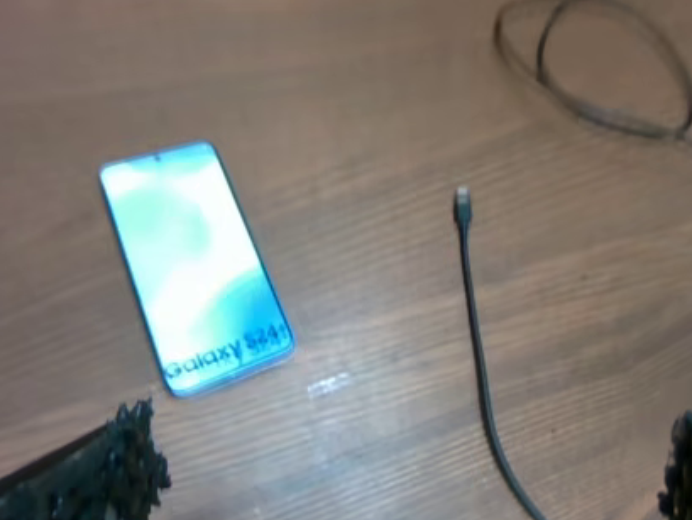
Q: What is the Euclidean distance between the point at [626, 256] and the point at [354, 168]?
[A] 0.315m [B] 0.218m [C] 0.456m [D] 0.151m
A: [B]
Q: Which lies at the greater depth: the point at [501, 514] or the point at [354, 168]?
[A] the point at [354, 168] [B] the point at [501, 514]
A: [A]
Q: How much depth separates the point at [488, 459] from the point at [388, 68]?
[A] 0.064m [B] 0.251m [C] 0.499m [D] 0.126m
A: [D]
